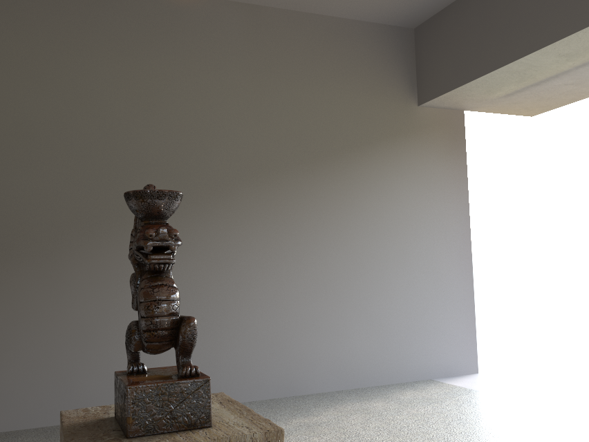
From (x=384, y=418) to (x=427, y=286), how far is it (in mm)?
1612

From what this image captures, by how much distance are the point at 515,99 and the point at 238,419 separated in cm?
481

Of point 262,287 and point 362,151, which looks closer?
point 262,287

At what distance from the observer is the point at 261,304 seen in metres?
4.56

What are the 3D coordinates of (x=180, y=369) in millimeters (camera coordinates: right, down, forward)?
(-171, 223, 928)

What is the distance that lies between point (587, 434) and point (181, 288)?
2705 mm

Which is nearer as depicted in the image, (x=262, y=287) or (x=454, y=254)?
(x=262, y=287)

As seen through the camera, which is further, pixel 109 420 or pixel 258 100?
pixel 258 100

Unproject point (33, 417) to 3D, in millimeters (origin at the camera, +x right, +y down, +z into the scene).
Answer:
(-1654, 1246, 3925)

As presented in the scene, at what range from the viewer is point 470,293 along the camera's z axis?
5289 millimetres

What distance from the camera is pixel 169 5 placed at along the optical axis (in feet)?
14.8

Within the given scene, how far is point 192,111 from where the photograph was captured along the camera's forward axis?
450 cm

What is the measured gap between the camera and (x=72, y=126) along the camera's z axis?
4176mm

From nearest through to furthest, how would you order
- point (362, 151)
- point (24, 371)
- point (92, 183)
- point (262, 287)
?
point (24, 371)
point (92, 183)
point (262, 287)
point (362, 151)

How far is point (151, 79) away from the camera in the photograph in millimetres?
4410

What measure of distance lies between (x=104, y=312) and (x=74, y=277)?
30 centimetres

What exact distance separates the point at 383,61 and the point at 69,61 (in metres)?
2.48

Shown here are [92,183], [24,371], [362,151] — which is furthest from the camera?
[362,151]

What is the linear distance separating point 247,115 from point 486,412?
2.68 m

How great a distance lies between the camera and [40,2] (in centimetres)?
417

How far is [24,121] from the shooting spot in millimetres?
4067

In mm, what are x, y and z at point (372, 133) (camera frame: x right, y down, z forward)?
(644, -725, 5060)

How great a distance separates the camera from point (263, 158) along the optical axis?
184 inches
